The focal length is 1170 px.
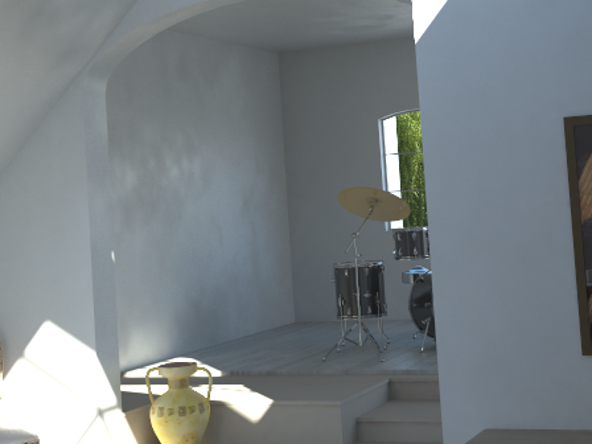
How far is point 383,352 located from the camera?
9.83 m

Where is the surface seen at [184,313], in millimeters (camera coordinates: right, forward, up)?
(-1003, 10758, -820)

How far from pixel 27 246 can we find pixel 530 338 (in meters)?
3.94

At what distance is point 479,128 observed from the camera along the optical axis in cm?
530

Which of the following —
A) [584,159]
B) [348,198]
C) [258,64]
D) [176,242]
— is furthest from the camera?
[258,64]

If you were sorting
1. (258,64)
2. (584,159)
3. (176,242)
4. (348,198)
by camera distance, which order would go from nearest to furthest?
1. (584,159)
2. (348,198)
3. (176,242)
4. (258,64)

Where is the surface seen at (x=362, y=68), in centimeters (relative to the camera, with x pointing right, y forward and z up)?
(71, 1240, 164)

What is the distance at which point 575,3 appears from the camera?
200 inches

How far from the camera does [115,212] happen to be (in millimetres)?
9825

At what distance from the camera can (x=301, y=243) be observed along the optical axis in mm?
12787

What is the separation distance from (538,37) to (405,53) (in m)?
7.09

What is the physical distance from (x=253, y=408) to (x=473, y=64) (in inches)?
142

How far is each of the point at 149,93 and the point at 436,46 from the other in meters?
5.40

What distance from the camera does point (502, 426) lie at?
5312 mm

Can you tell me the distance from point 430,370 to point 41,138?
324 centimetres

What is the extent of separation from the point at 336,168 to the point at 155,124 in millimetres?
2728

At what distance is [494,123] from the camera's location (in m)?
5.26

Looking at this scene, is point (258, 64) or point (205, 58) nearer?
point (205, 58)

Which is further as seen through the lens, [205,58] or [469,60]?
[205,58]

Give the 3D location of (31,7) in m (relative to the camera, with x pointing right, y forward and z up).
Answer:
(-1.53, 6.77, 1.24)

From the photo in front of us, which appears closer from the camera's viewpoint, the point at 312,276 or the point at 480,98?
the point at 480,98

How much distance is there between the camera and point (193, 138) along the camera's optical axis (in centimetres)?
1105

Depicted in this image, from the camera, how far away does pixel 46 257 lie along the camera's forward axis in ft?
25.9
